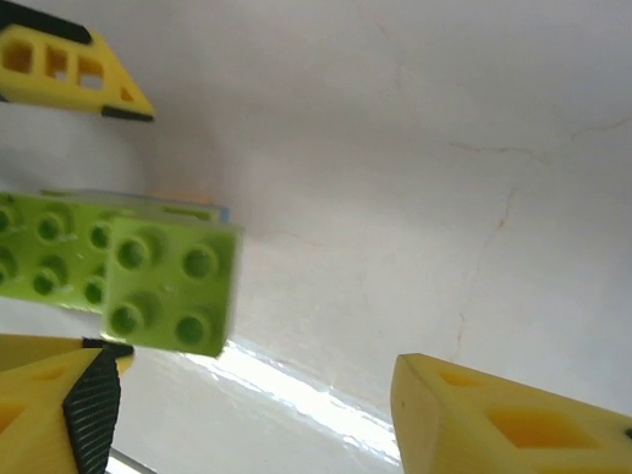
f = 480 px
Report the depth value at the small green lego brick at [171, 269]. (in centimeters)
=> 13.9cm.
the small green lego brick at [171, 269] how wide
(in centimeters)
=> 3.7cm.
